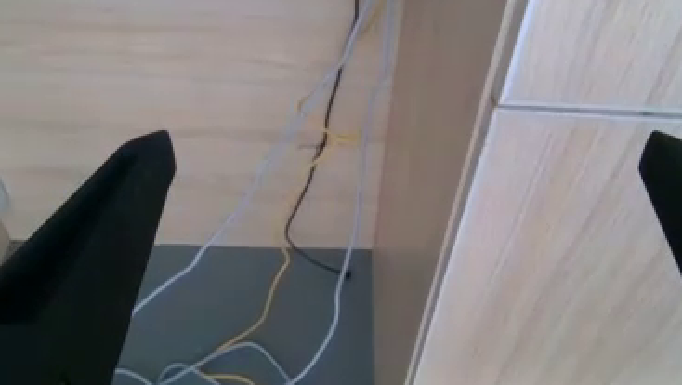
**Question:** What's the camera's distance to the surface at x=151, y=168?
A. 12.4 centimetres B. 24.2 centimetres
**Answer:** A. 12.4 centimetres

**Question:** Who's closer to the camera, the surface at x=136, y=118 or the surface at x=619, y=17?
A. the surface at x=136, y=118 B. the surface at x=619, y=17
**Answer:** B. the surface at x=619, y=17

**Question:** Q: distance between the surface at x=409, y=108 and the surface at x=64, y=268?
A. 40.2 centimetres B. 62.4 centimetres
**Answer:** B. 62.4 centimetres

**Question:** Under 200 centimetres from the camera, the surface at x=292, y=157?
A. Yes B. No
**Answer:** A. Yes

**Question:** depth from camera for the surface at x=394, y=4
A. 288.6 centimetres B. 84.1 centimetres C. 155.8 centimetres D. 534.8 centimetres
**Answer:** B. 84.1 centimetres

